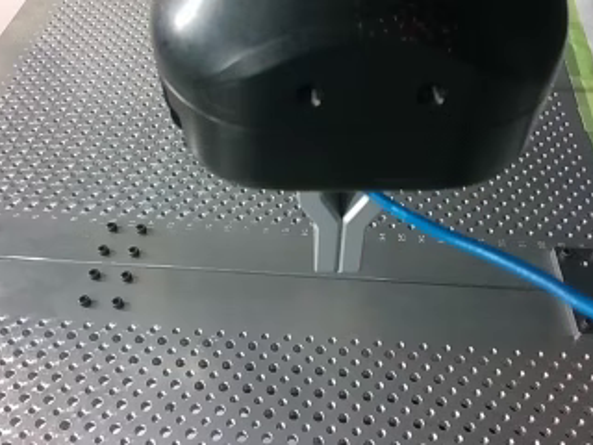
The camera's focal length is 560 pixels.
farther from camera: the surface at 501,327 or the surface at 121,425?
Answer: the surface at 501,327
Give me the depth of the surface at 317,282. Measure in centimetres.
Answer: 53.6 cm
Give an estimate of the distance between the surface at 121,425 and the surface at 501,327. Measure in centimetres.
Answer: 33.6 cm
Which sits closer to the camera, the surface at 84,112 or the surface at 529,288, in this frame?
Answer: the surface at 529,288
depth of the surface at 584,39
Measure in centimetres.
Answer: 82.7 cm
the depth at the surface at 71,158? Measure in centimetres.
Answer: 64.5 cm
